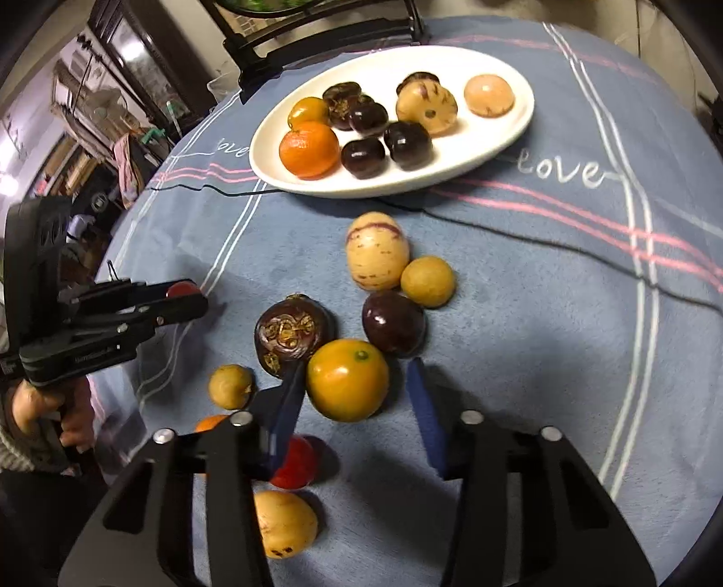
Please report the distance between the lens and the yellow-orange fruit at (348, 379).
Approximately 10.5 cm.
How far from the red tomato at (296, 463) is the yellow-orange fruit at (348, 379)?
Approximately 5.2 cm.
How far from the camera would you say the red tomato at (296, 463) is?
Approximately 11.0 cm.
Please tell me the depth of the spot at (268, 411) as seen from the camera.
Approximately 8.1 cm.
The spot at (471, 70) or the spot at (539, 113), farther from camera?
The spot at (471, 70).
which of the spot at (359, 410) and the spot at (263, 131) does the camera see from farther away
The spot at (263, 131).
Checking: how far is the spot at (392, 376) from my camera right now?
Approximately 13.3 cm.
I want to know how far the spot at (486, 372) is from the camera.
Approximately 11.7 cm.
